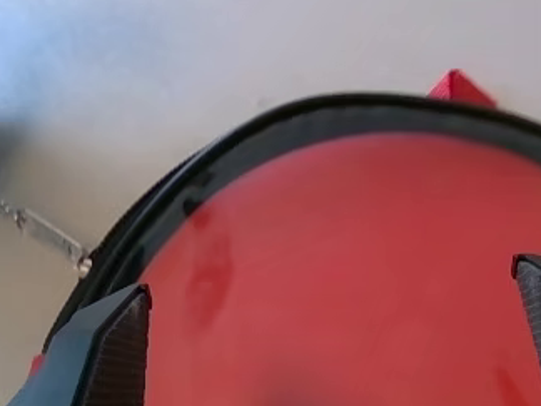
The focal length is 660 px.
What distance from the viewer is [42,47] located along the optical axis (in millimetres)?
278

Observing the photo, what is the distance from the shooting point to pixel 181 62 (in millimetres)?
256

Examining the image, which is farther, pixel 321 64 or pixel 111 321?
pixel 321 64

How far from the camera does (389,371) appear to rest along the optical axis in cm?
16.1

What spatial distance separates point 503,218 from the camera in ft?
0.592

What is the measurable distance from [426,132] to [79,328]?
0.130 meters

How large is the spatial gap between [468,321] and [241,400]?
61 millimetres

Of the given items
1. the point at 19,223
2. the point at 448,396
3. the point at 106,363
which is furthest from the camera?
the point at 19,223

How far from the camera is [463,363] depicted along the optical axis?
15.8cm

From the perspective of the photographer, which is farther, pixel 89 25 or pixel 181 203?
pixel 89 25

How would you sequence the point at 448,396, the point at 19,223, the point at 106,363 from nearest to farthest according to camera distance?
the point at 106,363 → the point at 448,396 → the point at 19,223

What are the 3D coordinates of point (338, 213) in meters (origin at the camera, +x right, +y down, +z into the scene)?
(0.020, 0.003, 0.190)

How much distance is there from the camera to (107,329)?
0.105 m

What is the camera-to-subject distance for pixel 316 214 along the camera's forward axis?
0.626 ft

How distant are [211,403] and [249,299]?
0.030m

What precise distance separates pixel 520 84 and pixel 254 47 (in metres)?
0.097

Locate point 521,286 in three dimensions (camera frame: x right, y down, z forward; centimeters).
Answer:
(5.2, 1.7, 13.1)

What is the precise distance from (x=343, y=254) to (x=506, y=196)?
0.050m

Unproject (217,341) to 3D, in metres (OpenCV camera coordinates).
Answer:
(-0.014, 0.037, 0.174)

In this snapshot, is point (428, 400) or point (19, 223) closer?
point (428, 400)

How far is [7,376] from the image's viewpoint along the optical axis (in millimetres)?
193

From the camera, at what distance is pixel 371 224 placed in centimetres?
18.6

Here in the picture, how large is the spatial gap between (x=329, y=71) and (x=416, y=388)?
123 millimetres
